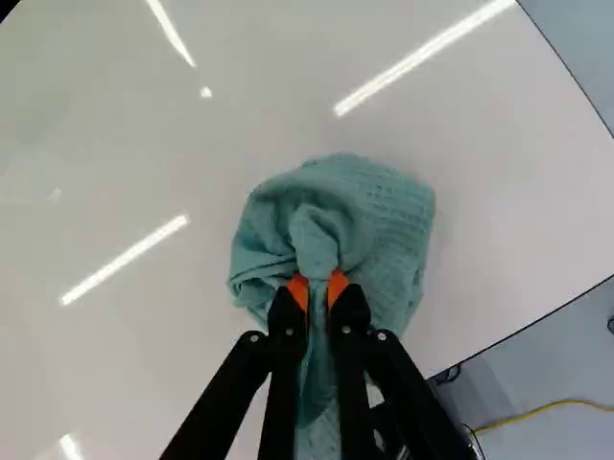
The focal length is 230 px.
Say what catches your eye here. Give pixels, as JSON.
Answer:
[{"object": "towel", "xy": [389, 216]}]

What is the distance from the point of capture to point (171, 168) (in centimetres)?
22.5

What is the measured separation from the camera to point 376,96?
0.198 m

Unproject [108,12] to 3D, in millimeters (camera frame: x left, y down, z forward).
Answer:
(218, -239, 226)

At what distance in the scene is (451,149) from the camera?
19.2 centimetres

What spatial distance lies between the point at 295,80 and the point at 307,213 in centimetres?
14.4

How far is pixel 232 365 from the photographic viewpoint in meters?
0.107

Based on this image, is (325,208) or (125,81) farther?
(125,81)

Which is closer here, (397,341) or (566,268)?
(397,341)

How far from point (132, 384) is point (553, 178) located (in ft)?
1.475

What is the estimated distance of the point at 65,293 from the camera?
0.814ft

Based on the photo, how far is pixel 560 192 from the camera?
0.184 metres

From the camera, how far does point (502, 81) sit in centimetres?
18.5

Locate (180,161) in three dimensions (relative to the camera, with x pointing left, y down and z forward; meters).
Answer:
(0.133, -0.076, 0.224)

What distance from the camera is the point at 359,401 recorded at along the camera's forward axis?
9.2cm

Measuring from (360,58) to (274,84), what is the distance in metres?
0.079

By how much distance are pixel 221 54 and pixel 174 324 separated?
269 millimetres
